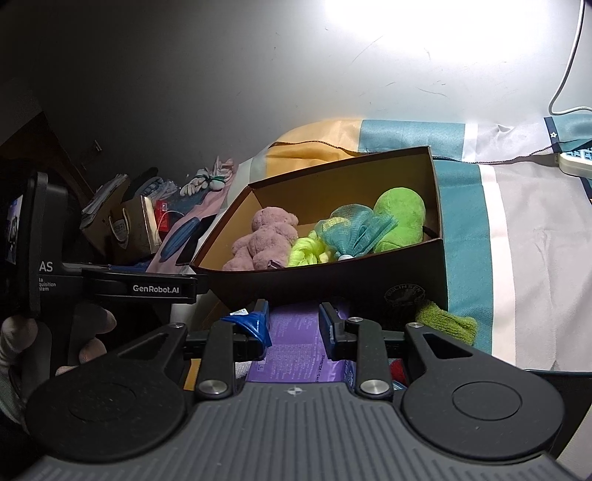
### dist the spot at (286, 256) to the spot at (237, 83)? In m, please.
0.578

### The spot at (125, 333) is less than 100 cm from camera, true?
yep

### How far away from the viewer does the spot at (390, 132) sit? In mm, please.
536

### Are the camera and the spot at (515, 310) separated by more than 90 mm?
yep

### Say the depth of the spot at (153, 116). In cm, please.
91.3

